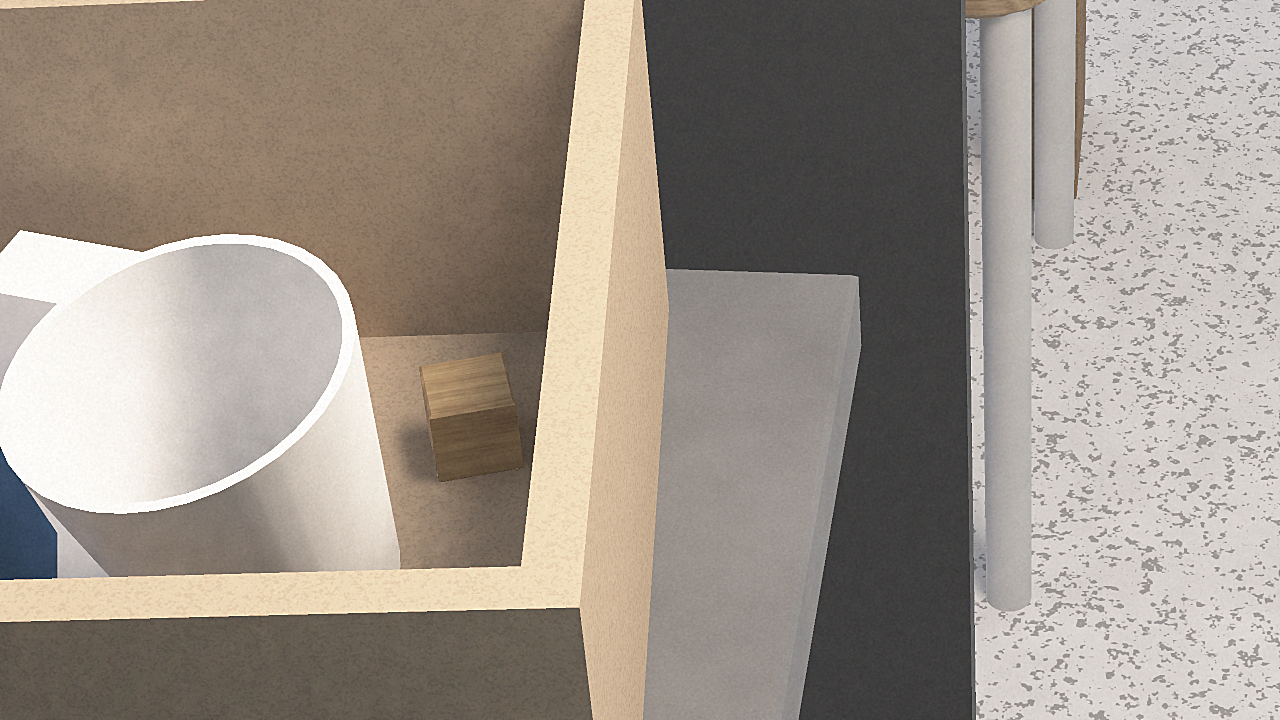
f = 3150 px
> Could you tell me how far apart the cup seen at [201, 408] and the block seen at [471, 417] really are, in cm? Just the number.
9.4
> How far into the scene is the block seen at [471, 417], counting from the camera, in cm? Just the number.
85.8
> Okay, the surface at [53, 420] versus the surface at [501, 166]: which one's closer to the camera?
surface at [53, 420]
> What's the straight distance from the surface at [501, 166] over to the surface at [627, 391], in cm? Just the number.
12.6
